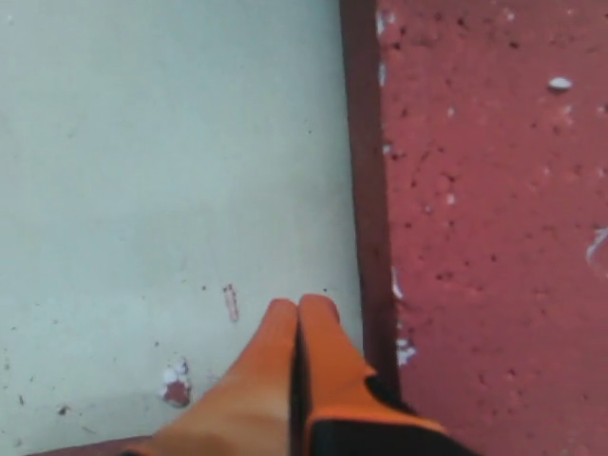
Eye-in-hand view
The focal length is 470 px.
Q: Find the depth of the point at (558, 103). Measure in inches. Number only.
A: 3.7
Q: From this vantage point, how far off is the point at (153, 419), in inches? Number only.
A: 5.8
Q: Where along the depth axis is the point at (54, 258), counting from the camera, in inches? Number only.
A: 5.5
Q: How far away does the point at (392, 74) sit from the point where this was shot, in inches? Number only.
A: 3.7
